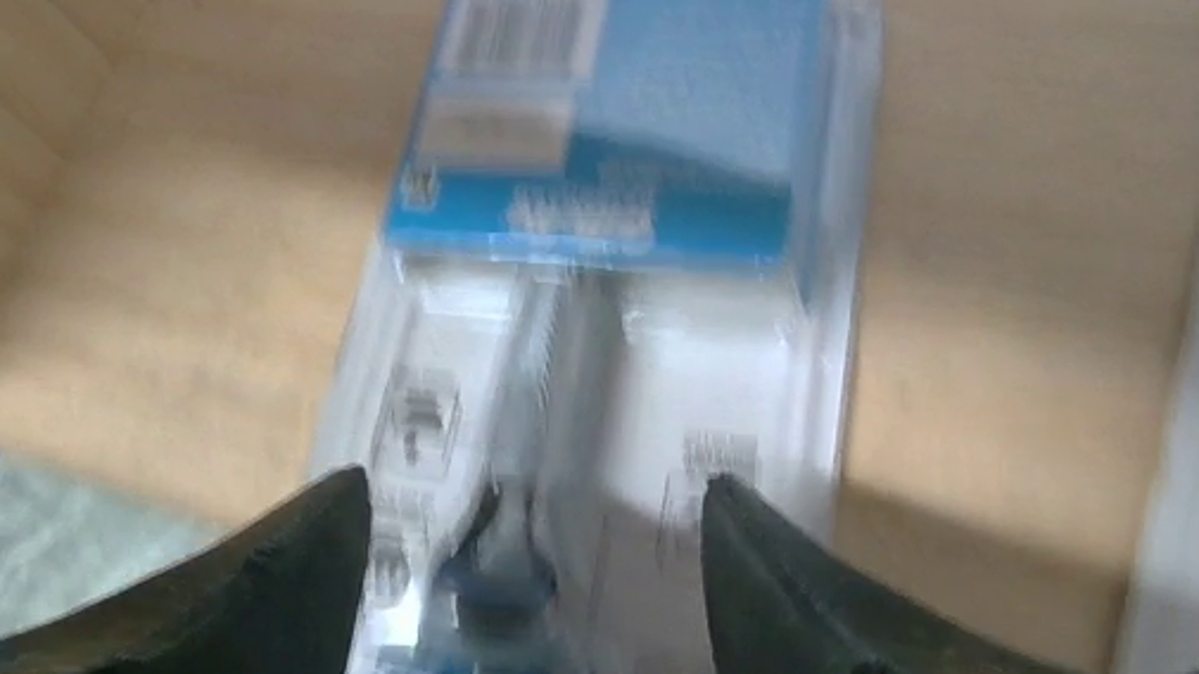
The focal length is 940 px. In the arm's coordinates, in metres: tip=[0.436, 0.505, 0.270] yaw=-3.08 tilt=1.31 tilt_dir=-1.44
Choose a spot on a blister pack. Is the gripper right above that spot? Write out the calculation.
Blister pack: pixel (601, 316)
Spot straight below the gripper: (576, 544)
Offset right in the picture ≈ 0.006 m
Offset up in the picture ≈ 0.046 m
Picture right, in the arm's axes = (cos(yaw), sin(yaw)) = (cos(-3.08), sin(-3.08)) = (-0.998, -0.062)
Picture up, in the arm's axes = (-sin(yaw), cos(yaw)) = (0.062, -0.998)
Move = offset right * picture right + offset up * picture up = 0.006 * (-0.998, -0.062) + 0.046 * (0.062, -0.998) = (-0.003, -0.046) m
Goal = tip + move = (0.436, 0.505) + (-0.003, -0.046) = (0.433, 0.459) m
Length of the move = sqrt((-0.003)^2 + (-0.046)^2) = 0.046 m
Lined up (within 0.02 m)? 0.046 >= 0.02, so no
